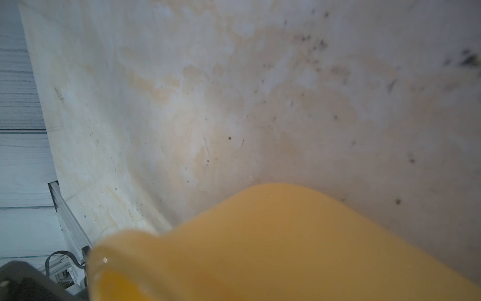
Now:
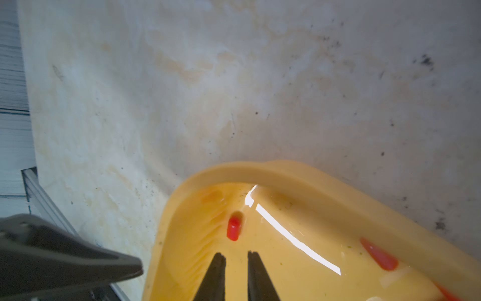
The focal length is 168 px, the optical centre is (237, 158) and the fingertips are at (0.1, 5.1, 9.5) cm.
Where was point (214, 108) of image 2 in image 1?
[186, 131]
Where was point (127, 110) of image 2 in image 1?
[112, 132]
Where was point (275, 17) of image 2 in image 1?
[240, 17]
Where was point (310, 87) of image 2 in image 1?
[289, 106]
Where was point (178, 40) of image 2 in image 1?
[145, 56]
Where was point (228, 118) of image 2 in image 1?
[201, 143]
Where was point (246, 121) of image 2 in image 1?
[220, 147]
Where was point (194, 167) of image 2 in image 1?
[175, 194]
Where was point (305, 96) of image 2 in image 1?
[284, 118]
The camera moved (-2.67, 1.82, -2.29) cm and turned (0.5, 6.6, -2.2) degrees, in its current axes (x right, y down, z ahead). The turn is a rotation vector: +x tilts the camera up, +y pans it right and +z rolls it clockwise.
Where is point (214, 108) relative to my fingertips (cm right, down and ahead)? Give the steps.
In image 1: (186, 131)
Lens distortion: small
Corrected for the turn = (186, 131) rotated by (-0.5, -6.6, 2.2) degrees = (165, 129)
Parallax in x = 165 - 214 = -49 px
Pixels from centre = 165 - 237 = -72 px
Depth = (focal length · move right - pixels from centre · move ahead) / parallax = (168 · (-2.67) - (-72) · (-2.29)) / (-49) = (-448.56 - 164.88) / (-49) = -613.44 / (-49) = 12.5 cm
Right of the camera ≈ -1.7 cm
Down from the camera ≈ -3.4 cm
Offset = (right, down, depth) - fingertips = (-1.7, -3.4, 12.5) - (0.1, 5.1, 9.5) = (-1.8, -8.5, 3.0) cm
Between the fingers? no
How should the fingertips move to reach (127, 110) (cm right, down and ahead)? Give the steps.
In image 1: (112, 132)
Lens distortion: small
Corrected for the turn = (112, 132) rotated by (-0.5, -6.6, 2.2) degrees = (80, 125)
Parallax in x = 80 - 127 = -47 px
Pixels from centre = 80 - 237 = -157 px
Depth = (focal length · move right - pixels from centre · move ahead) / parallax = (168 · (-2.67) - (-157) · (-2.29)) / (-47) = (-448.56 - 359.53) / (-47) = -808.09 / (-47) = 17.2 cm
Right of the camera ≈ -11.3 cm
Down from the camera ≈ -4.5 cm
Offset = (right, down, depth) - fingertips = (-11.3, -4.5, 17.2) - (0.1, 5.1, 9.5) = (-11.4, -9.6, 7.7) cm
Between the fingers? no
